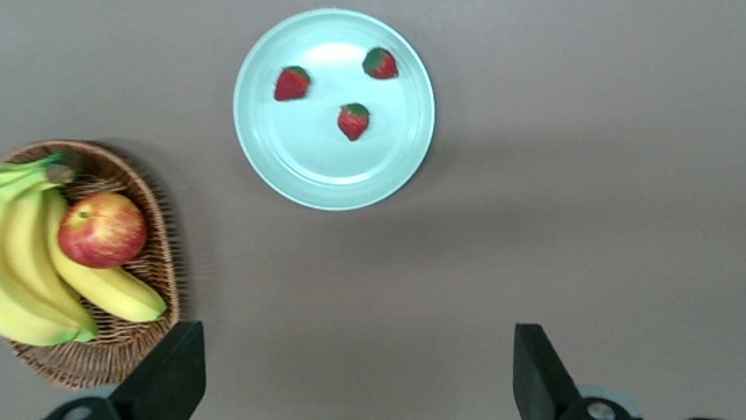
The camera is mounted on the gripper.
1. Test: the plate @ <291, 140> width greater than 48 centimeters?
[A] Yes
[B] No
[B]
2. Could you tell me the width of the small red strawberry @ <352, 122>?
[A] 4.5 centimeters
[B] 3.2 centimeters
[B]
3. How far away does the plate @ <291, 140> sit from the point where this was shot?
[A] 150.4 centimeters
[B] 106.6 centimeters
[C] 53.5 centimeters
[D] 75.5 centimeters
[C]
